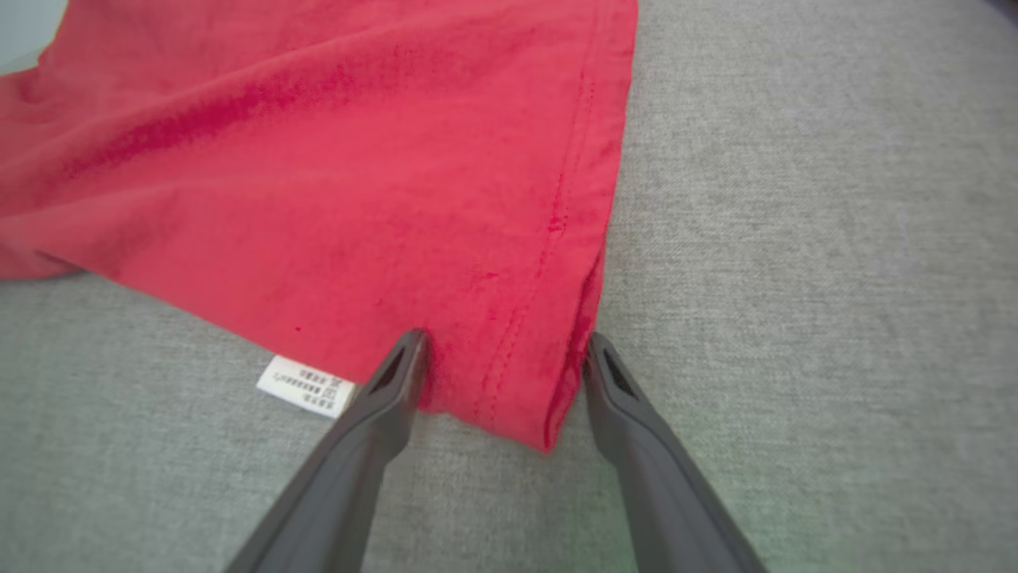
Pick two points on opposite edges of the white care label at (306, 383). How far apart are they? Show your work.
Actual size: about 1.1 cm
Edges: (298, 407), (313, 368)
Size in pixels = sqrt((313 - 298)^2 + (407 - 368)^2) = 42 px
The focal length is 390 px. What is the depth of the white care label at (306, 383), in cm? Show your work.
Depth = focal length * actual size / size in pixels = 390 * 1.1 / 42 = 10.2 cm
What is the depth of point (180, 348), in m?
0.122
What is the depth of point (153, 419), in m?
0.114
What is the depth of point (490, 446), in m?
0.100
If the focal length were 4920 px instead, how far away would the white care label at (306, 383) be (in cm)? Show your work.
Depth = focal length * actual size / size in pixels = 4920 * 1.1 / 42 = 128.9 cm
